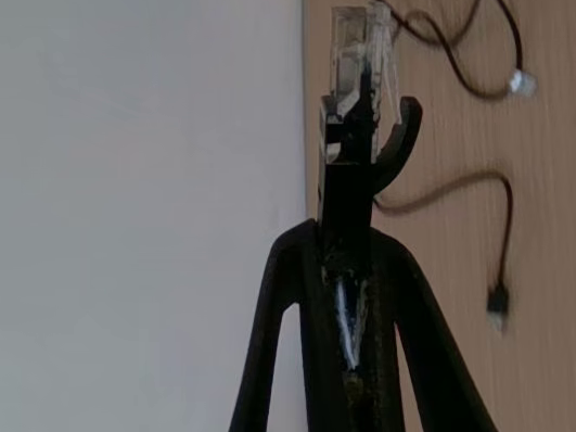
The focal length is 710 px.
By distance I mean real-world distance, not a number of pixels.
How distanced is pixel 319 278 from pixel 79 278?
1.281ft

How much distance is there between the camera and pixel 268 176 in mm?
591

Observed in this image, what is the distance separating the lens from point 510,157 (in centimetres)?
45.5

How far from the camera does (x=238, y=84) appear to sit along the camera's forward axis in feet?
1.928

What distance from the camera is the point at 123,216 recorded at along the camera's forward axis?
50.0cm

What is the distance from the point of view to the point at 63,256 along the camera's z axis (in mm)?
468

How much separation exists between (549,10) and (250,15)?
0.252 meters

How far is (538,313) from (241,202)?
0.246m

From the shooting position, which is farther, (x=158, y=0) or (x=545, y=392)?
(x=158, y=0)

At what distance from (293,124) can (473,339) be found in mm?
256

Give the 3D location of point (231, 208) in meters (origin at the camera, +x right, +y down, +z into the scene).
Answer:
(-0.045, -0.005, 0.561)

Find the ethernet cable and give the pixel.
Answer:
[355,80]

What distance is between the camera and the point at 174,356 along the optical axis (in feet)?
1.655

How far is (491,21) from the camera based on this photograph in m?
0.482

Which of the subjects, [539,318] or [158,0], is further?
[158,0]

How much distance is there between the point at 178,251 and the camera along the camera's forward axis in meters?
0.523

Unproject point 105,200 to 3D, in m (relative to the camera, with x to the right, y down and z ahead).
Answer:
(-0.127, -0.010, 0.494)
